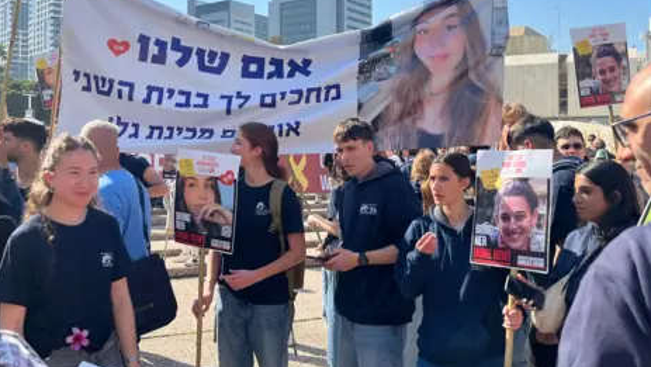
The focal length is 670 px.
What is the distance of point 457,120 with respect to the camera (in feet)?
15.9

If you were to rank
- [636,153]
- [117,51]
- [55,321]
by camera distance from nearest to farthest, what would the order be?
[636,153] < [55,321] < [117,51]

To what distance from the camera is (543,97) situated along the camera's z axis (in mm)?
49803

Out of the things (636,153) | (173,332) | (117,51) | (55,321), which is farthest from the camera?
(173,332)

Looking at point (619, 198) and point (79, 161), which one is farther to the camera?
point (619, 198)

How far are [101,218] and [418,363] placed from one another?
1.83 meters

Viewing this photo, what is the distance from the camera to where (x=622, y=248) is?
1352 millimetres

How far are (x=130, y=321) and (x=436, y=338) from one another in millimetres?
1538

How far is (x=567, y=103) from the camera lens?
1955 inches

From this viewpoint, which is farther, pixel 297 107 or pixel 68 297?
pixel 297 107

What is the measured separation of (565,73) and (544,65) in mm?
1626

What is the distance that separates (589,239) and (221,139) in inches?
96.5

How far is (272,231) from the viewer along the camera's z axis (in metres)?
3.94

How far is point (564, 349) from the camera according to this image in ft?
4.56

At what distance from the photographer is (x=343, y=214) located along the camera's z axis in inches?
162

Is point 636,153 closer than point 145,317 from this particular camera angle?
Yes

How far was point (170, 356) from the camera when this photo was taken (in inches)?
233

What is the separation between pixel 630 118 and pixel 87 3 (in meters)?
3.77

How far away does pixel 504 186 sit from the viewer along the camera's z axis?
3225 mm

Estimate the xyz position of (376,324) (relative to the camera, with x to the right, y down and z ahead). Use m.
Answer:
(0.28, 0.79, 3.81)

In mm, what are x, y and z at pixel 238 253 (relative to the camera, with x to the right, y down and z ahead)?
(-515, 414, 3958)

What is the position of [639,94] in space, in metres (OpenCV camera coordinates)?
(0.70, -0.20, 1.52)

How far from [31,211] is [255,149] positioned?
1389mm
